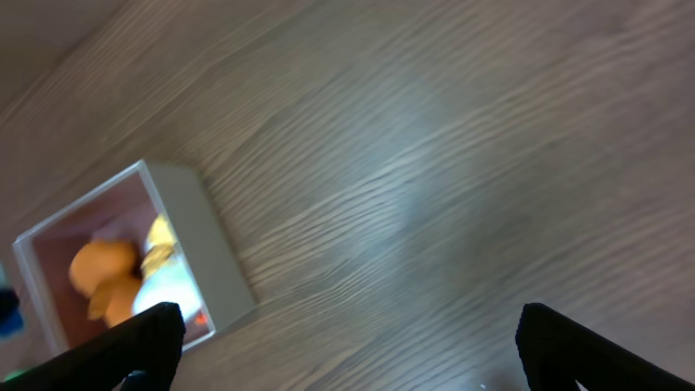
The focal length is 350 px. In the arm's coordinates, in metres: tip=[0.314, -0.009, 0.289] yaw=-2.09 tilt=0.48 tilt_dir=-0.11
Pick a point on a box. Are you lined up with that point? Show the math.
Box: at (155, 189)
Where the gripper would land: (400, 227)
Error right in the image ≈ -0.242 m
Error up in the image ≈ 0.041 m
Image right, in the arm's axes = (cos(yaw), sin(yaw)) = (cos(-2.09), sin(-2.09)) = (-0.496, -0.868)
Image up, in the arm's axes = (-sin(yaw), cos(yaw)) = (0.868, -0.496)
Move = error right · image right + error up · image up = -0.242 · (-0.496, -0.868) + 0.041 · (0.868, -0.496) = (0.156, 0.190) m
Target = tip + move = (0.314, -0.009) + (0.156, 0.190) = (0.470, 0.181) m
Length of the move = √(0.156² + 0.190²) = 0.246 m
Lined up (within 0.02 m)? 0.246 ≥ 0.02, so no
